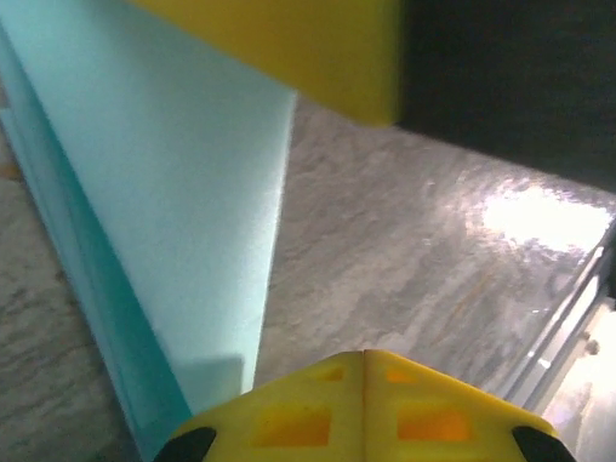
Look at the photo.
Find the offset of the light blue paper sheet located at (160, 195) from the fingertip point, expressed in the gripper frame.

Left 3.0 cm, up 4.2 cm, back 0.6 cm.

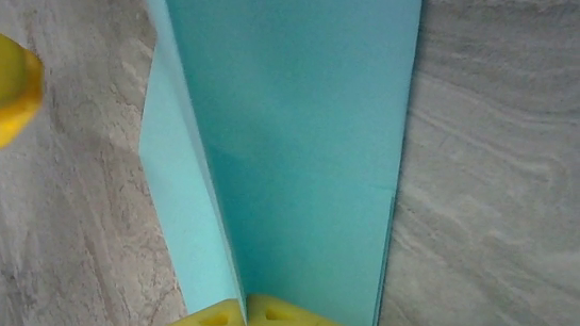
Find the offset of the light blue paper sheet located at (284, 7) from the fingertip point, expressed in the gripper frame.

Right 1.0 cm, up 6.2 cm, forward 4.1 cm.

